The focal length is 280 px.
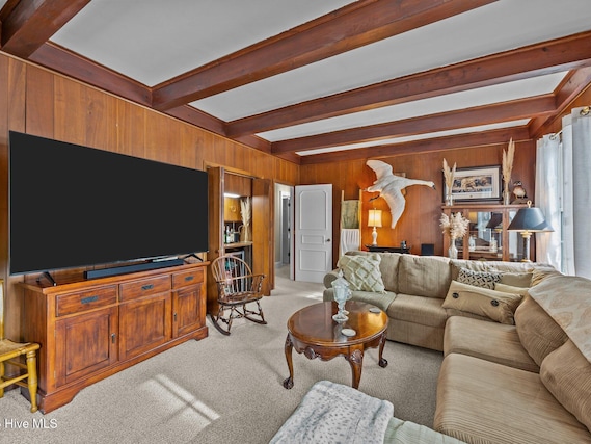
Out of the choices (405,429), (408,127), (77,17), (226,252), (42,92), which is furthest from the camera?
(226,252)

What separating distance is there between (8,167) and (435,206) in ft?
17.9

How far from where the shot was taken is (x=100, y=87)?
2.73 metres

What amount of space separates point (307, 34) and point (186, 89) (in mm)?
1426

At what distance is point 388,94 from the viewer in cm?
294

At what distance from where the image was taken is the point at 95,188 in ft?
8.13

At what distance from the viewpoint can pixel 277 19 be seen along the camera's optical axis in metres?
2.02

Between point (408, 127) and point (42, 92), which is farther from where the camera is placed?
point (408, 127)

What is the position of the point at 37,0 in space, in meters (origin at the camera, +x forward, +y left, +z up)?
(1.74, 1.59, 1.37)

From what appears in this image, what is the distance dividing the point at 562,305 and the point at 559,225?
1976mm

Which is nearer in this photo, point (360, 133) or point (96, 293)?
point (96, 293)

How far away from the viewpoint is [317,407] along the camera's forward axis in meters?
1.30

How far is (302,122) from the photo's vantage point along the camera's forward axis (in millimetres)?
3662

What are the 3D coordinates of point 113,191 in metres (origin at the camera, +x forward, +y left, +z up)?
(2.61, 1.68, 0.28)

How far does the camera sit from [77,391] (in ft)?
7.08

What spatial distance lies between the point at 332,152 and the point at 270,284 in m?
2.94

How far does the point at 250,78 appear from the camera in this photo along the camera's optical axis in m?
2.50

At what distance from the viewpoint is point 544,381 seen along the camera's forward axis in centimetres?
148

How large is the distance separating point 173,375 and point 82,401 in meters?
0.63

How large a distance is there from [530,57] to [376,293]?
2.62 m

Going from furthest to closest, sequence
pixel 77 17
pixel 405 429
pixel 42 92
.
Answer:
pixel 42 92 > pixel 77 17 > pixel 405 429

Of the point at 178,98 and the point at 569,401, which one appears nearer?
the point at 569,401

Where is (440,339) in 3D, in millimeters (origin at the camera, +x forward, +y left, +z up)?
(2731, -1407, -1134)
